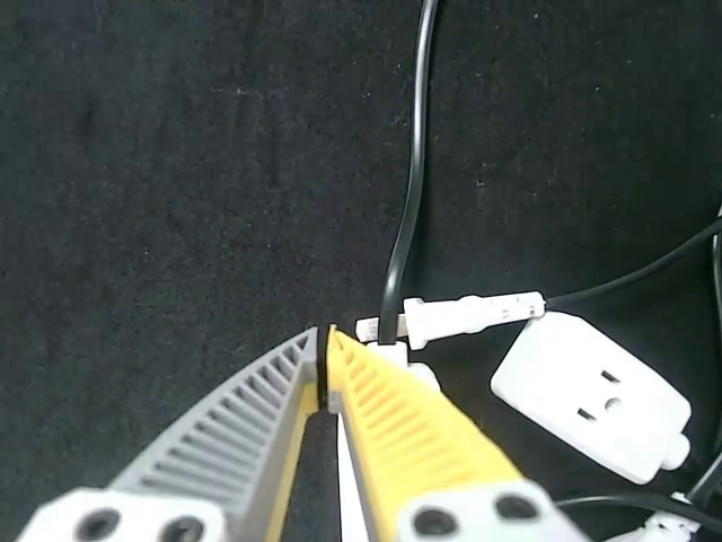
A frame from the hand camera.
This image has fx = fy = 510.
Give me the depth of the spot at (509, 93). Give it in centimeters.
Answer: 16.4 cm, roughly.
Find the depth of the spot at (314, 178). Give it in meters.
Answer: Close to 0.164 m.
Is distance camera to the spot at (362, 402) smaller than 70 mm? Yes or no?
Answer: no
